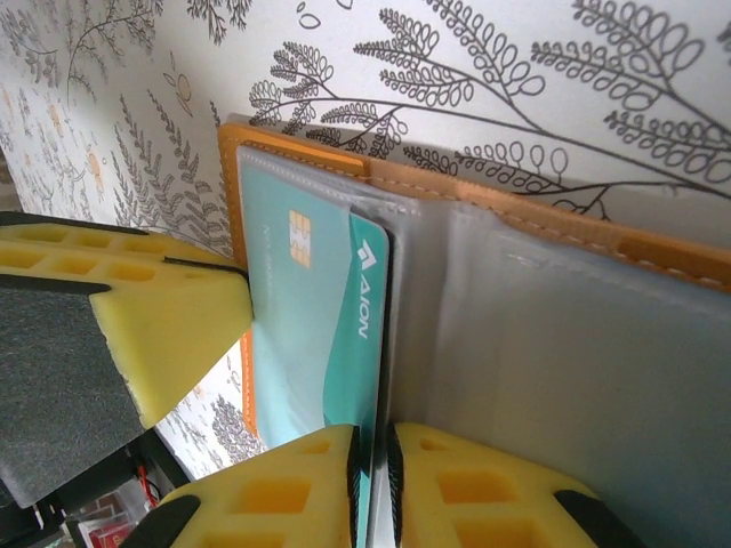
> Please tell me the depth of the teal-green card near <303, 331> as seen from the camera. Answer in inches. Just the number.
4.2
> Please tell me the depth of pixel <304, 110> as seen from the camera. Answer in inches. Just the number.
3.7
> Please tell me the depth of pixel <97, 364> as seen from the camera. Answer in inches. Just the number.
3.7
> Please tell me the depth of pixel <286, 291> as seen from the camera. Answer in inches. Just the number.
4.3
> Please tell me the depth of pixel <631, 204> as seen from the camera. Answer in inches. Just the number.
2.2
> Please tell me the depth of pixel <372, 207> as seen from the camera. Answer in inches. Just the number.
3.0
